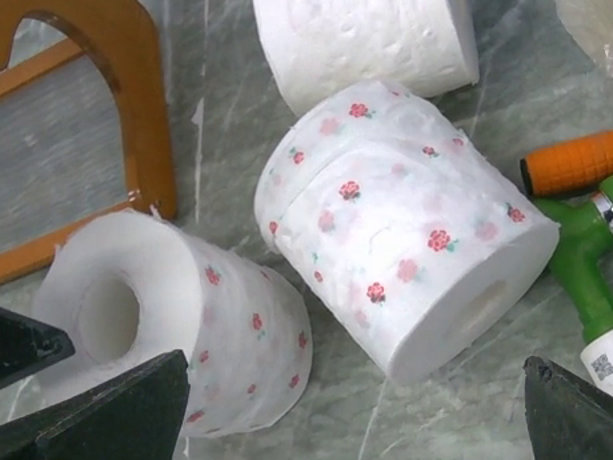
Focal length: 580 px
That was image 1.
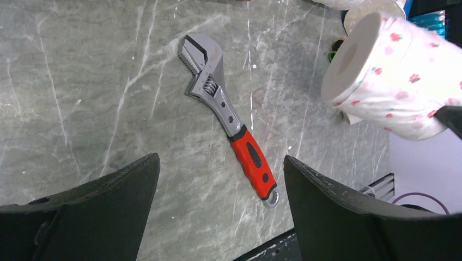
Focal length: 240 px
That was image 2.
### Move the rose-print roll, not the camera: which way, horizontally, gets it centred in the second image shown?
left

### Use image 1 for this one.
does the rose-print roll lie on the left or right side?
left

